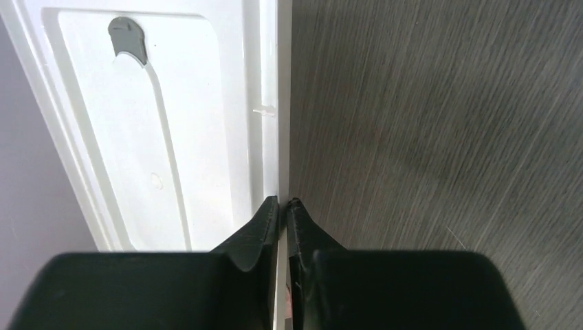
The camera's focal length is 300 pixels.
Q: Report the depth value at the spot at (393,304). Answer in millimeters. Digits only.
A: 30
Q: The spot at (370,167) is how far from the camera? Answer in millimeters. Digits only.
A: 261
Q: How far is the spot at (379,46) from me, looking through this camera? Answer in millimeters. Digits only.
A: 232
